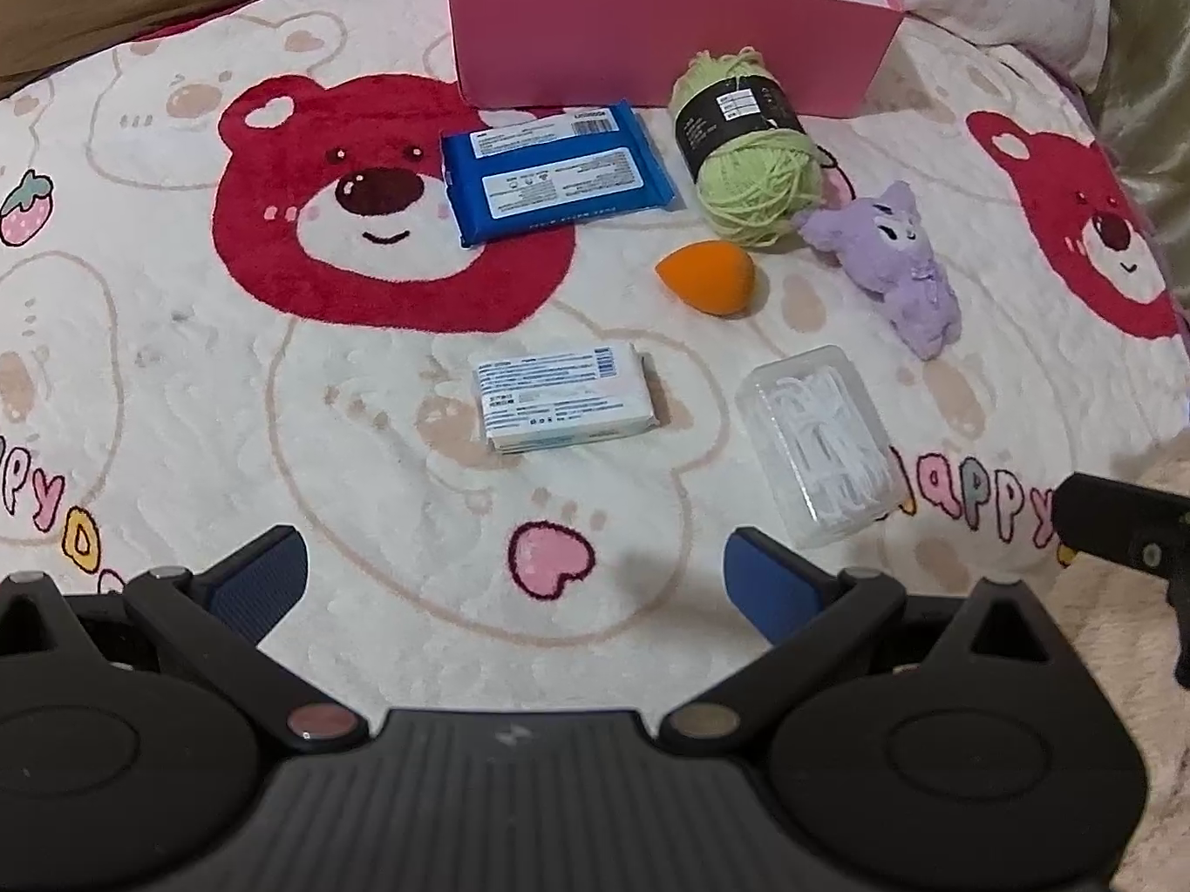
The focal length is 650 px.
**Estimate the orange sponge's real width, not how big it looks in the image. In inches, please.**
approx. 2 inches

**Need depth of the blue wipes pack from the camera. In inches, please.**
approx. 14 inches

